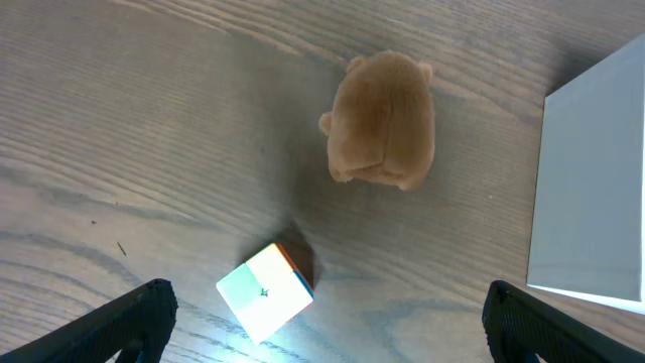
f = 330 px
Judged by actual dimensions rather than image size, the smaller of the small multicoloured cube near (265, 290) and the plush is the small multicoloured cube.
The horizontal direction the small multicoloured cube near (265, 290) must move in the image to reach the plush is right.
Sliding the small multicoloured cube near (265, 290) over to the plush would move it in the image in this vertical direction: up.
